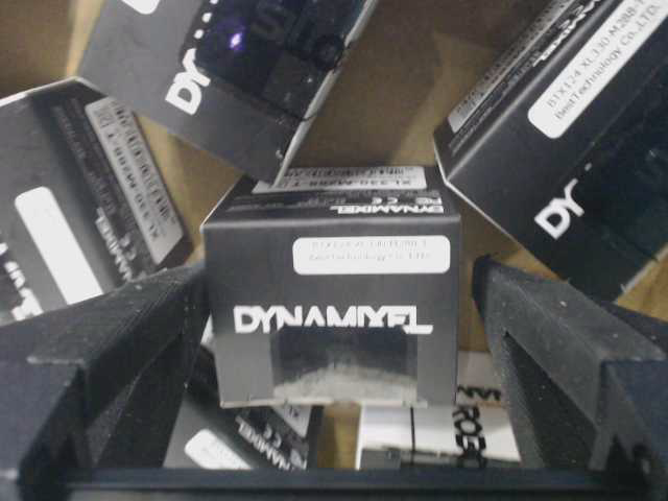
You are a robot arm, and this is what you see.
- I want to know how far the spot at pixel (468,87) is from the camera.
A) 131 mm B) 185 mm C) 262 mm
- B
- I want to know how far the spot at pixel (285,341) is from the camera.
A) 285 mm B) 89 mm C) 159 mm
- C
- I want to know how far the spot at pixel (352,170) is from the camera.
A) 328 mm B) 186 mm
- B
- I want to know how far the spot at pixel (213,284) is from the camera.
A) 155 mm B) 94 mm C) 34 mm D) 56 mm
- A
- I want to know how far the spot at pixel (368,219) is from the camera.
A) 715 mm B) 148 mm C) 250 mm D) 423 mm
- B
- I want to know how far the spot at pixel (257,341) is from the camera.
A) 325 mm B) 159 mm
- B
